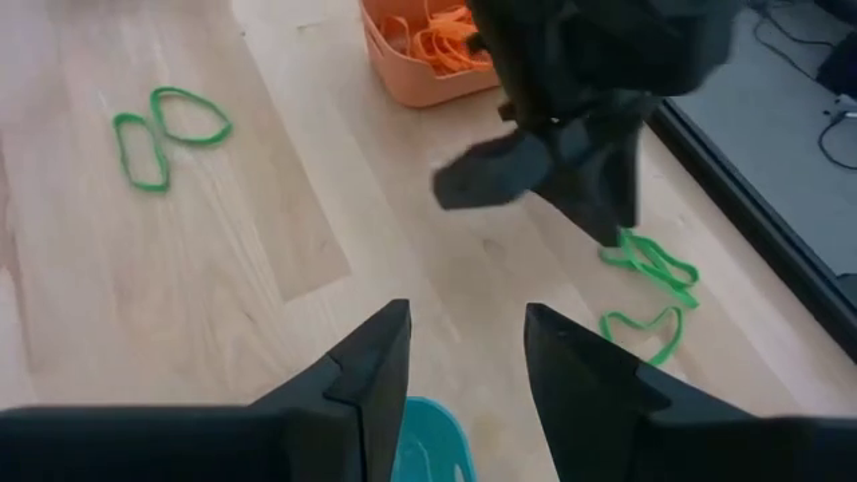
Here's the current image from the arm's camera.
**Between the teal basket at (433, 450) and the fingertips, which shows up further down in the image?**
The teal basket at (433, 450)

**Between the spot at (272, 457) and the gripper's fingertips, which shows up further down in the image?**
The spot at (272, 457)

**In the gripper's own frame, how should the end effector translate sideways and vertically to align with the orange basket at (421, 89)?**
Left: 2 cm and up: 5 cm

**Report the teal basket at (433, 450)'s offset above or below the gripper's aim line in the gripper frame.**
Down: 13 cm

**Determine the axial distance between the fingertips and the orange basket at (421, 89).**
27 cm

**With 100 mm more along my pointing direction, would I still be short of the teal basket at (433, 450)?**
No

